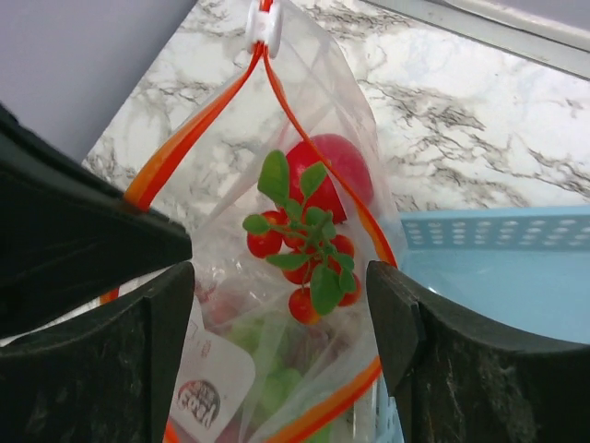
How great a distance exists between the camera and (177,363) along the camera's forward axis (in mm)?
128

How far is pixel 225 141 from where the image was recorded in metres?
0.43

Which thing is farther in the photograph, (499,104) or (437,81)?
(437,81)

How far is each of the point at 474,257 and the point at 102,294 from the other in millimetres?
261

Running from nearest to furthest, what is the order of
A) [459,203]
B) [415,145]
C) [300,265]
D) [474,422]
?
[474,422]
[300,265]
[459,203]
[415,145]

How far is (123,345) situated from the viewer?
0.09 metres

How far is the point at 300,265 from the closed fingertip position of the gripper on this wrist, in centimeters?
6.0

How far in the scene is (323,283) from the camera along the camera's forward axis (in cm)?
20.8

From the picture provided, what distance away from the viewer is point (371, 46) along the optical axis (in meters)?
0.38

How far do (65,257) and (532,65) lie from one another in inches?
14.59

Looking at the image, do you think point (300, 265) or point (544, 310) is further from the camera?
point (544, 310)

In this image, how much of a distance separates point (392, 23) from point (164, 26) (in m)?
0.35

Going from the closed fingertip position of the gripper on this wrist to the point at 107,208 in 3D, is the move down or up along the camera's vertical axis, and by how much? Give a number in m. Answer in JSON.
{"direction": "up", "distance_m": 0.024}

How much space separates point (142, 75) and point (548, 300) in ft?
1.92

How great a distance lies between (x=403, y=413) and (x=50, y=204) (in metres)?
0.13

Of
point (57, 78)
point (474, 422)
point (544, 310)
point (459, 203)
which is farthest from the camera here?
point (57, 78)

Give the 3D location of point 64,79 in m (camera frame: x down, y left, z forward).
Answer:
(-0.194, 0.314, 0.486)

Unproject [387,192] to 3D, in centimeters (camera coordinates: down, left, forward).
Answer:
(-2.8, -8.2, 32.9)

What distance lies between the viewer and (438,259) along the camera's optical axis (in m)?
0.30

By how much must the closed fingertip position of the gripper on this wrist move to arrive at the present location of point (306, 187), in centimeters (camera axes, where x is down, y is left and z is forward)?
(-3.7, -1.2, 4.6)

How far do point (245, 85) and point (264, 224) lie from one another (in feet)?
0.95

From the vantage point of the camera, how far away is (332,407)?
0.16 metres

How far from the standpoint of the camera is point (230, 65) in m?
0.46

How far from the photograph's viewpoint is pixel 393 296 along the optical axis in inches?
4.41

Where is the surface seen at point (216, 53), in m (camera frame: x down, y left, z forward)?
(-0.223, 0.106, 0.473)

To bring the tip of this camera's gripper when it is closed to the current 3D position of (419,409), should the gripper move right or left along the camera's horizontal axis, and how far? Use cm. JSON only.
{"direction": "right", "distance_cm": 3.8}

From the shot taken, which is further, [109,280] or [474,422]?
[109,280]
